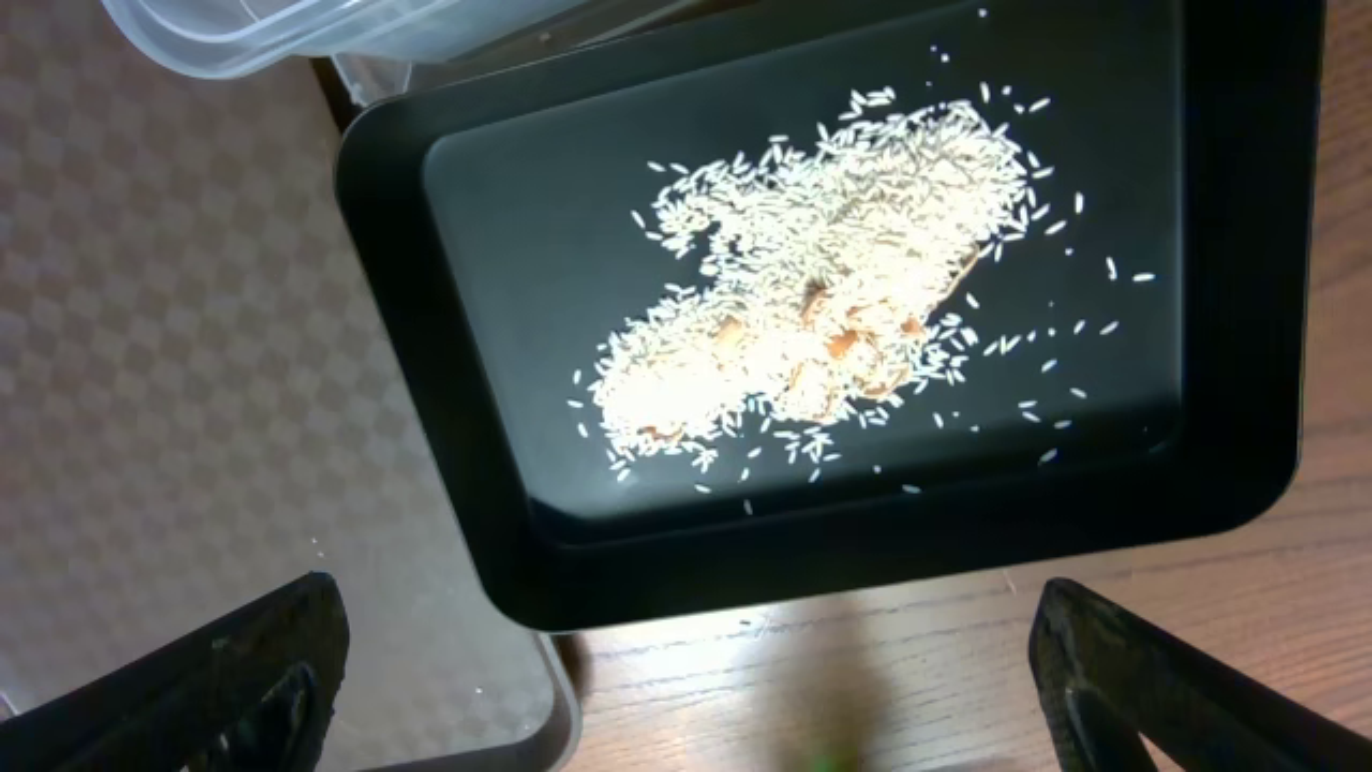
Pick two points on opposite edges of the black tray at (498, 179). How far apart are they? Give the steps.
True span ≈ 27.7 cm
Edge pixels: (398, 356), (1308, 223)
Apparent span = √((1308 − 398)² + (356 − 223)²) = 920 px
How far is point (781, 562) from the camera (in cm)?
26.3
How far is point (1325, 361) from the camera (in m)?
0.243
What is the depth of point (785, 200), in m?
0.233
